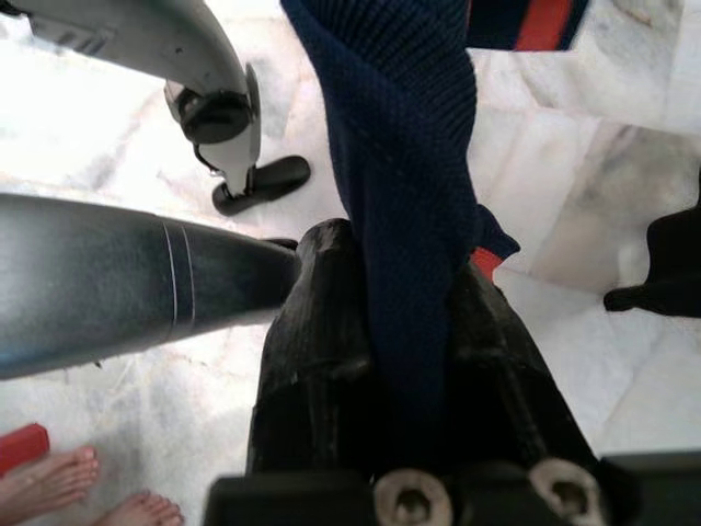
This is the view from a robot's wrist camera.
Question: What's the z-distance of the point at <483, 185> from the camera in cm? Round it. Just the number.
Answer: 81

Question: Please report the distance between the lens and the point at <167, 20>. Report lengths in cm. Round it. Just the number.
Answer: 33

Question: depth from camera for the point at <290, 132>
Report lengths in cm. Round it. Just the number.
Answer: 87

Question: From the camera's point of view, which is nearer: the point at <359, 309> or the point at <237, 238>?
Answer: point at <359, 309>

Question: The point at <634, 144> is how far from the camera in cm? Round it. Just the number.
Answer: 79

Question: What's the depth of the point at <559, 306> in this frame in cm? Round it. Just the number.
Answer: 77

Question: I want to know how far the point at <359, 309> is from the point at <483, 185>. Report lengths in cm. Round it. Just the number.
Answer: 80

